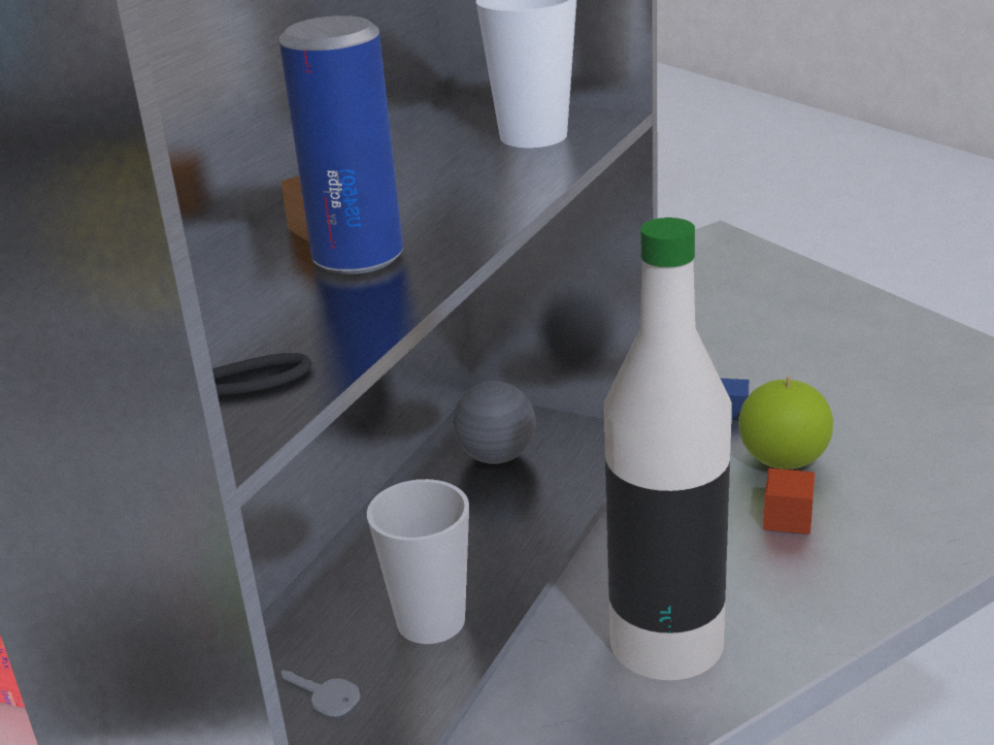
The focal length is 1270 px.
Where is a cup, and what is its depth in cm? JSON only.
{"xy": [423, 561], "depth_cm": 80.5}
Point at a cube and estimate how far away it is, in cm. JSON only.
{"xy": [788, 501], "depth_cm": 92.9}
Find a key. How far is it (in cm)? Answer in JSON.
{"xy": [328, 694], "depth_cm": 81.0}
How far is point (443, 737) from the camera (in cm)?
77.9
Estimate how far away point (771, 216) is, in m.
3.78
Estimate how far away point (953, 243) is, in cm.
354.0
